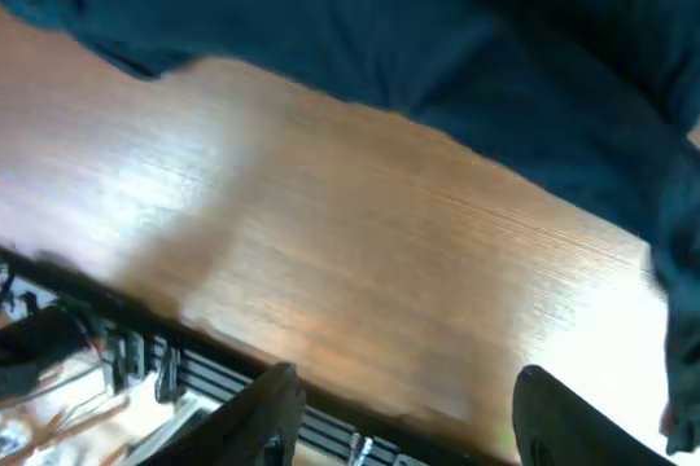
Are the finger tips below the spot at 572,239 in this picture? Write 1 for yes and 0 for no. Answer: 1
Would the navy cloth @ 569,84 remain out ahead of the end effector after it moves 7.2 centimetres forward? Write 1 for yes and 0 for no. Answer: 1
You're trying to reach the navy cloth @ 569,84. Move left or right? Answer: right
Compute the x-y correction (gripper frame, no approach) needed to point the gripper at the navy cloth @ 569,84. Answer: right by 9.0 centimetres and up by 4.9 centimetres
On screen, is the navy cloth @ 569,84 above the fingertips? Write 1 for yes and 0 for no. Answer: 1
